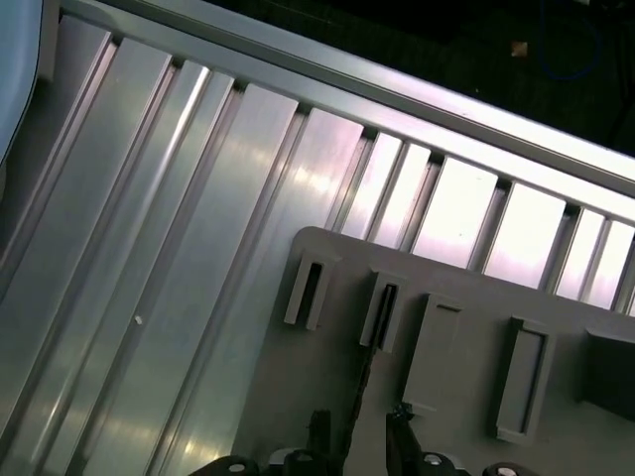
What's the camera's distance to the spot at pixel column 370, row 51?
about 1013 millimeters
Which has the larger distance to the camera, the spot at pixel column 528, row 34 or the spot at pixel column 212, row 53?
the spot at pixel column 528, row 34
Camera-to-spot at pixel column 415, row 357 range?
about 192 millimeters
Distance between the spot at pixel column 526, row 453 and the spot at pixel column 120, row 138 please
about 270 millimeters
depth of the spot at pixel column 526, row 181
about 215 millimeters
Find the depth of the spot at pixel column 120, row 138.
about 210 millimeters
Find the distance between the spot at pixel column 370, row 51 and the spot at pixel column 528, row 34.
about 424 millimeters
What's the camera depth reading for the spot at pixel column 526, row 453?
about 200 millimeters
